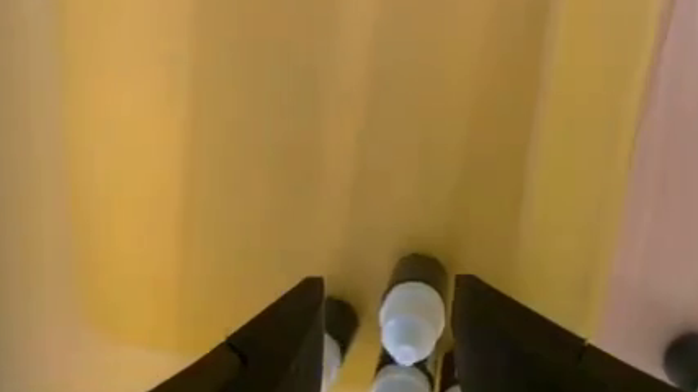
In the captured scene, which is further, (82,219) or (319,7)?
(82,219)

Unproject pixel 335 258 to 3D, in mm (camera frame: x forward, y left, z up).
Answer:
(185, 5, -22)

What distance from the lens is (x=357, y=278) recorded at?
184 mm

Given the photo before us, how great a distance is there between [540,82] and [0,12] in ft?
0.630

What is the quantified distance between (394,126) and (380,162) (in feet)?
0.041

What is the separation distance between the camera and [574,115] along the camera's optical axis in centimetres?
15.7

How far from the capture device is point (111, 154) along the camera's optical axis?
0.197 metres

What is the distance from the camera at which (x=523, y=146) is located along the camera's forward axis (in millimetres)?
162

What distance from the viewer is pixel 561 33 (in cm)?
15.4

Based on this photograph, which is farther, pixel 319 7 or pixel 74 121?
pixel 74 121

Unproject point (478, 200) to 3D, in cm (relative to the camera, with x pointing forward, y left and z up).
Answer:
(16.9, -4.1, -0.1)

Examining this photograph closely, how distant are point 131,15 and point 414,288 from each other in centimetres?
13.4

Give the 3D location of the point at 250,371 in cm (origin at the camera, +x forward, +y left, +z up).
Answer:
(6.4, 1.2, -2.2)

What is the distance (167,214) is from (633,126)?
0.159 m

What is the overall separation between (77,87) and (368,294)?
13.1 centimetres

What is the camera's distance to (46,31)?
19.2 cm

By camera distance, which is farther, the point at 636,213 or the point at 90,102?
the point at 90,102

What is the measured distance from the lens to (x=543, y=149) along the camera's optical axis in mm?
161

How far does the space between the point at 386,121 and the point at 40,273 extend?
6.15 inches

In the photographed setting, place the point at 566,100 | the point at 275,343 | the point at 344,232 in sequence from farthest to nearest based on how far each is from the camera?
1. the point at 344,232
2. the point at 566,100
3. the point at 275,343

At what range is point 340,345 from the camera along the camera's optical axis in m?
0.170

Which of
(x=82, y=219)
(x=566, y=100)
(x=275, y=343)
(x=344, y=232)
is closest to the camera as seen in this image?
(x=275, y=343)

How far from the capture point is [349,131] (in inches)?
6.85
